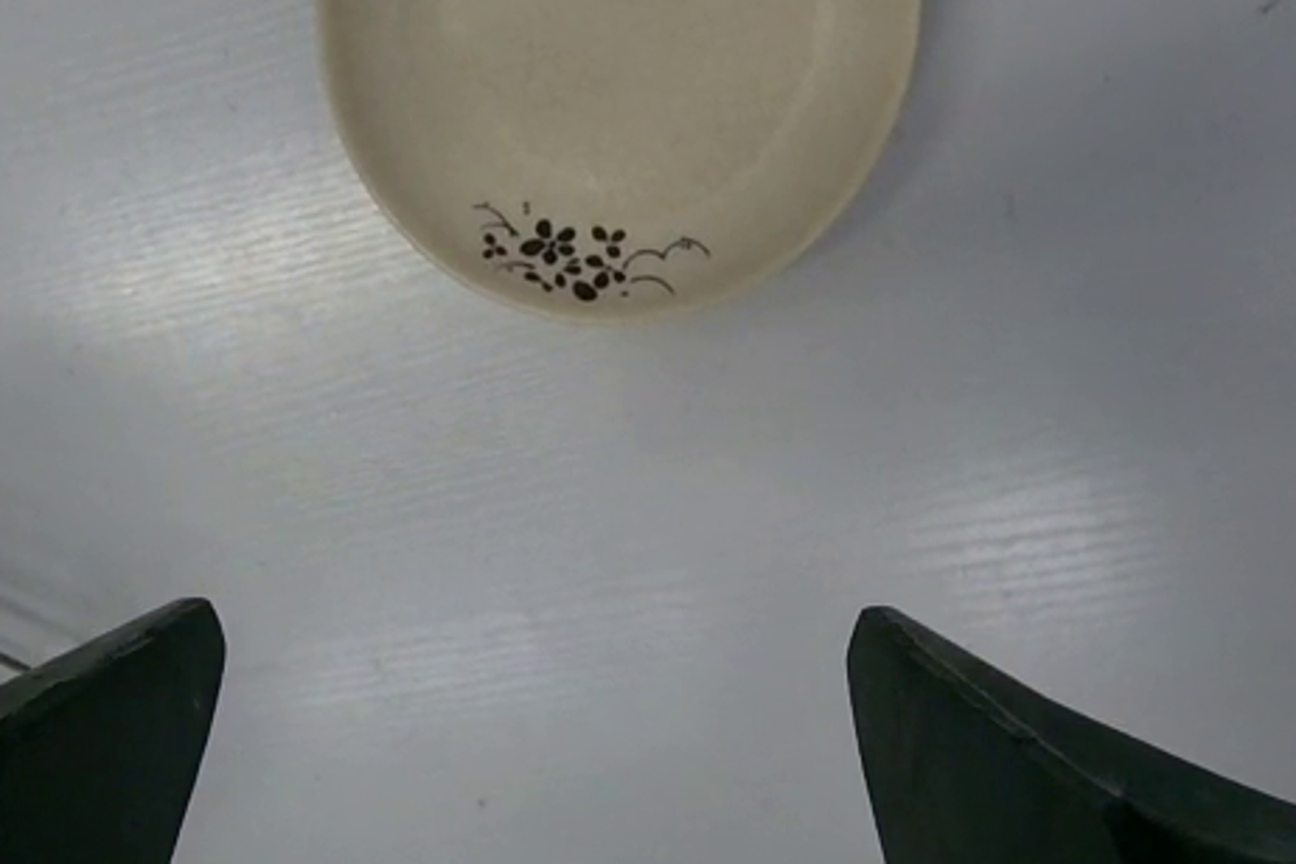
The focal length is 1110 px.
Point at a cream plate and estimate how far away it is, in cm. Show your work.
Position in the image: (618, 49)
Edge pixels: (326, 71), (910, 71)
Size in the image = 910 - 326 = 584 px
Actual size: about 15.2 cm
Depth = focal length * actual size / size in the image = 1110 * 15.2 / 584 = 28.9 cm
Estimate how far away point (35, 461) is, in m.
0.365
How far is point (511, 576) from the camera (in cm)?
35.5
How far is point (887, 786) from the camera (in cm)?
13.0
